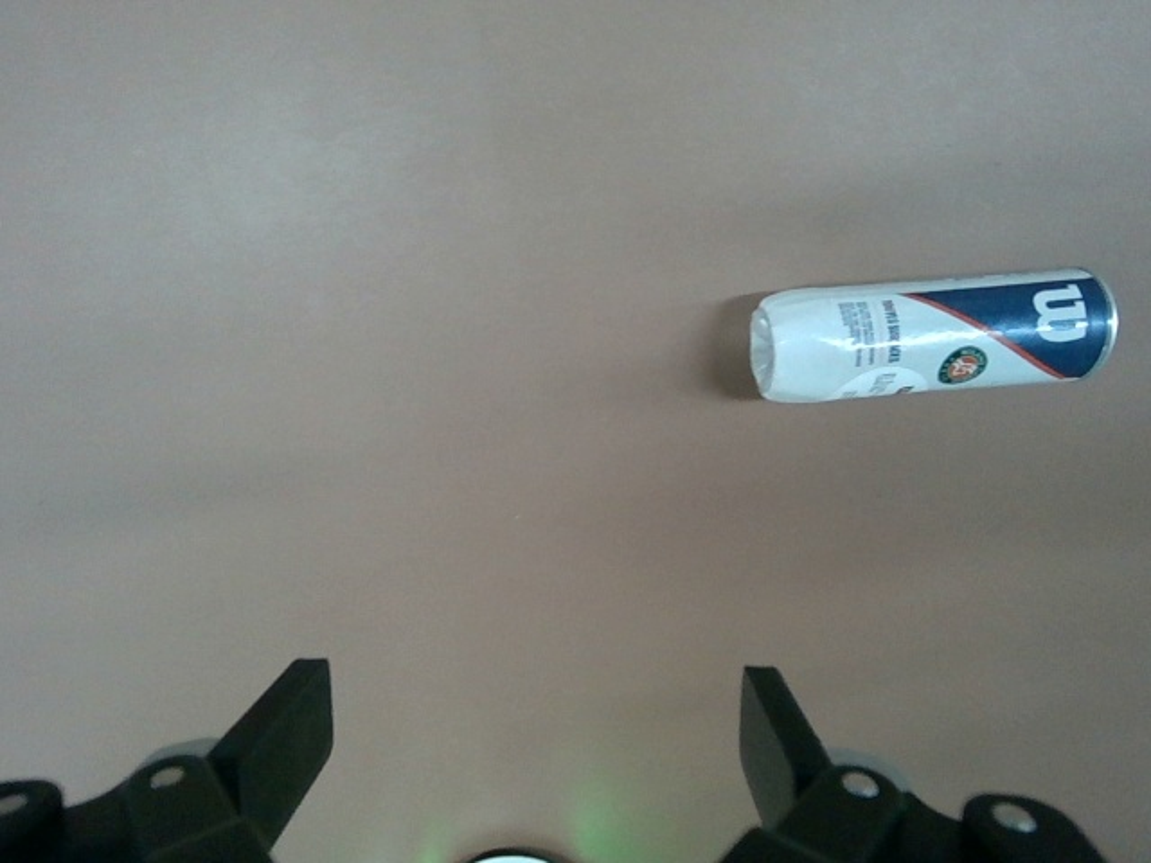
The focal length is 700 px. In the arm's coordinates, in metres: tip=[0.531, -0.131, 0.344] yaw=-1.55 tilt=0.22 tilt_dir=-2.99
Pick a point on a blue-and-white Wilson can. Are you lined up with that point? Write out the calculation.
Blue-and-white Wilson can: at (1029, 328)
Going straight down, the gripper lands at: (551, 376)
Offset right in the image ≈ 0.297 m
Offset up in the image ≈ 0.040 m
Image right, in the arm's axes = (cos(yaw), sin(yaw)) = (cos(-1.55), sin(-1.55)) = (0.021, -1.000)
Image up, in the arm's axes = (-sin(yaw), cos(yaw)) = (1.000, 0.021)
Move = offset right × image right + offset up × image up = 0.297 × (0.021, -1.000) + 0.040 × (1.000, 0.021) = (0.046, -0.296) m
Goal = tip + move = (0.531, -0.131) + (0.046, -0.296) = (0.577, -0.427) m
Length of the move = √(0.046² + (-0.296)²) = 0.300 m
Lined up (within 0.02 m)? 0.300 ≥ 0.02, so no
